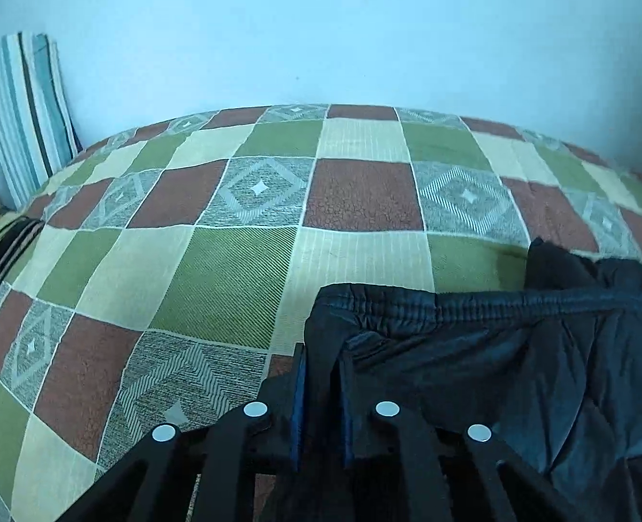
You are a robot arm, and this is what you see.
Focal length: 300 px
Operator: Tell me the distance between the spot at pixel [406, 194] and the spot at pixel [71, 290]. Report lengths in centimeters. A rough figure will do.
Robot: About 34 cm
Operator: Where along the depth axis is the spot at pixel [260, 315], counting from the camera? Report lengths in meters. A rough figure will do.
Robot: About 0.19 m
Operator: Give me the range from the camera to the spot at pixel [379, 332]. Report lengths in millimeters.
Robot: About 136 mm
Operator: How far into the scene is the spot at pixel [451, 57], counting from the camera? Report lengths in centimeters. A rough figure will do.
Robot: About 35 cm
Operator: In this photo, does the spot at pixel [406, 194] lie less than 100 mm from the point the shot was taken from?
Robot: No
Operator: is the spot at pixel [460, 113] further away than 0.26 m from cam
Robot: Yes
